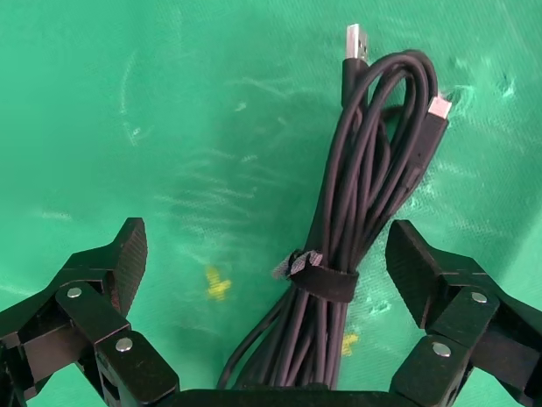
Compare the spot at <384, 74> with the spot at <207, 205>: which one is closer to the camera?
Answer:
the spot at <384, 74>
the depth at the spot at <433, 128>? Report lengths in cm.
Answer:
14.2 centimetres
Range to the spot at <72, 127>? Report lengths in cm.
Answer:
16.3 centimetres
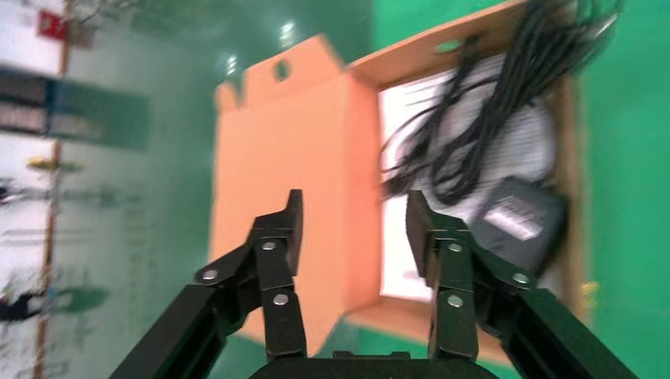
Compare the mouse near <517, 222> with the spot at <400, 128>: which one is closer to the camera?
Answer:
the mouse near <517, 222>
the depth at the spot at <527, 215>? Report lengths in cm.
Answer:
22.6 centimetres
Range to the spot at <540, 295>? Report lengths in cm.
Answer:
9.8 centimetres
